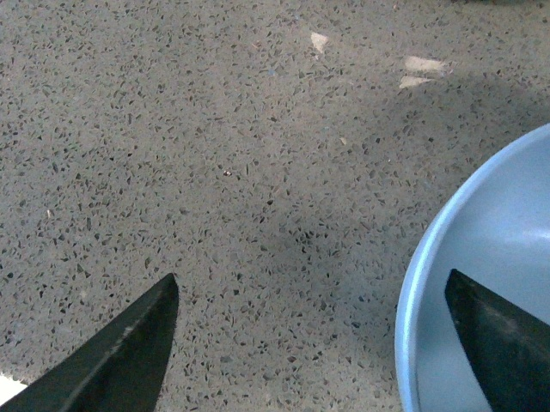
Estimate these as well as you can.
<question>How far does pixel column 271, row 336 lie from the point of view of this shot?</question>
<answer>0.132 meters</answer>
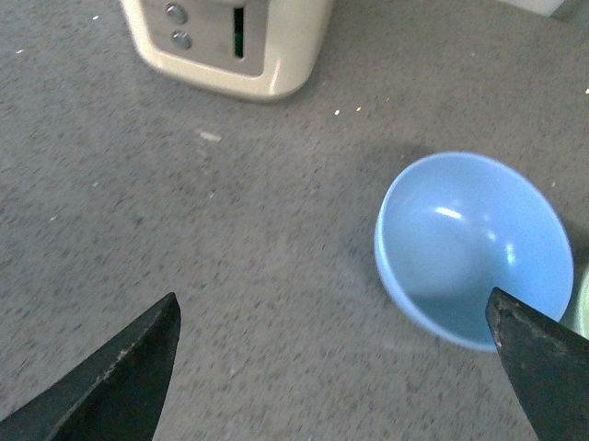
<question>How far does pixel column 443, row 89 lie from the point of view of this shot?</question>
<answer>0.359 meters</answer>
